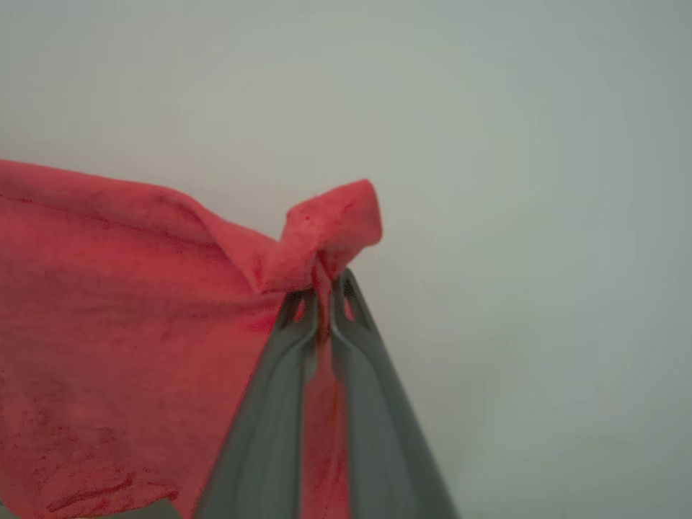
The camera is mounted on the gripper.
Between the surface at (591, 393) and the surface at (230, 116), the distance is 0.309 meters.
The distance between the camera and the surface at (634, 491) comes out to 0.304 meters.
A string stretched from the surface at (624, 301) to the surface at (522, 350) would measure 0.068 meters.
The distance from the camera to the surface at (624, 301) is 0.229 meters.
